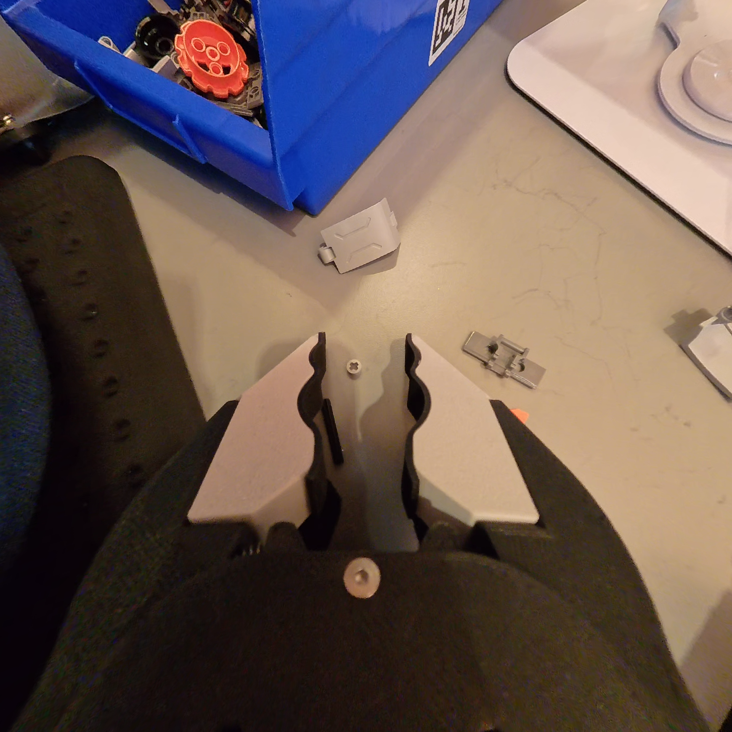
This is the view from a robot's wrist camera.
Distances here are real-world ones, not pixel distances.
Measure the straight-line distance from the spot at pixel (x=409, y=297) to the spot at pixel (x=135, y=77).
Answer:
0.171 m
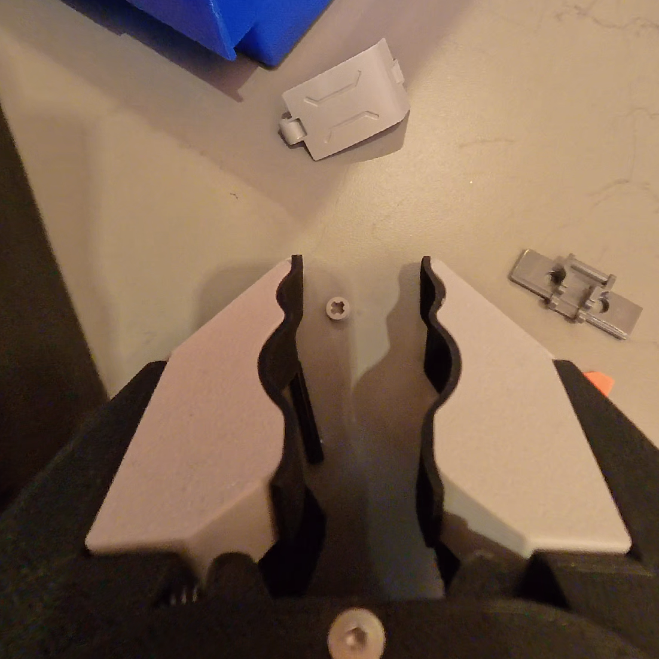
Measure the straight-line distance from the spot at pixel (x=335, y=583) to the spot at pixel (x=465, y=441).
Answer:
0.085 m
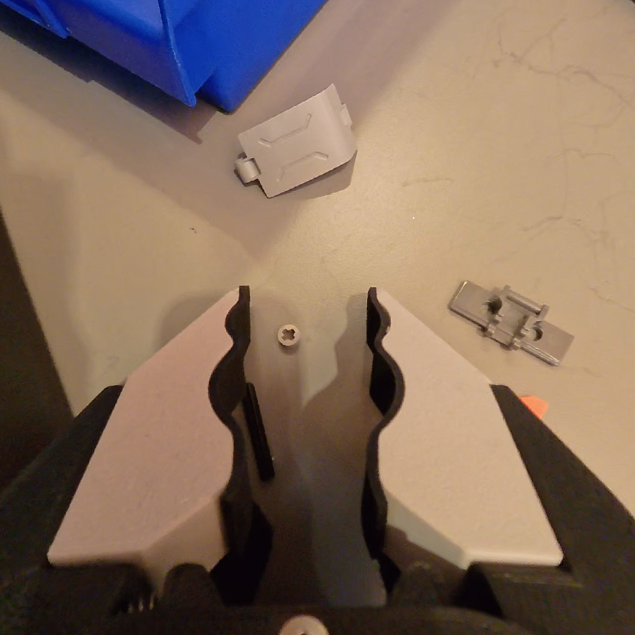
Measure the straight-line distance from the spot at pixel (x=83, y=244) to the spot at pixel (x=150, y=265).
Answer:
0.029 m
